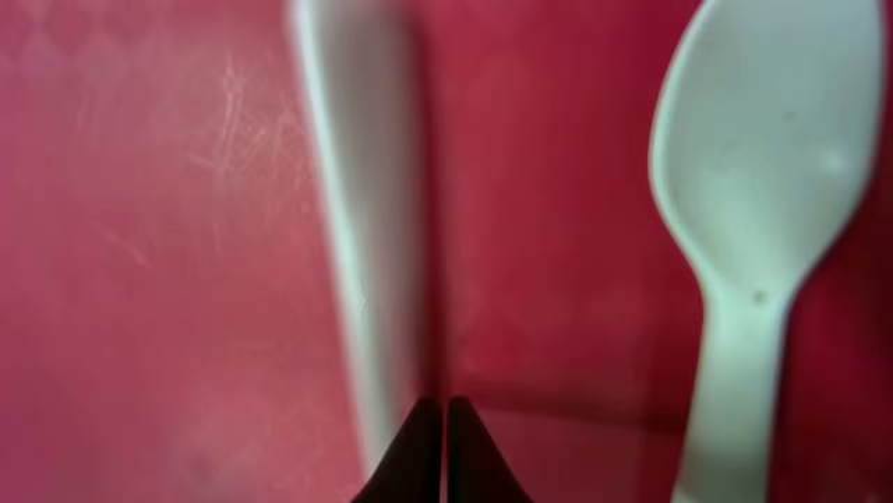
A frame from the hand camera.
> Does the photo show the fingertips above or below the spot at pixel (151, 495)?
above
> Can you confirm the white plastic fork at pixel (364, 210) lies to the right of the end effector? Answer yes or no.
no
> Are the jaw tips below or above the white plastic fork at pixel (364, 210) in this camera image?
below
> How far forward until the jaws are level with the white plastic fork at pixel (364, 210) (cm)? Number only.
1.5
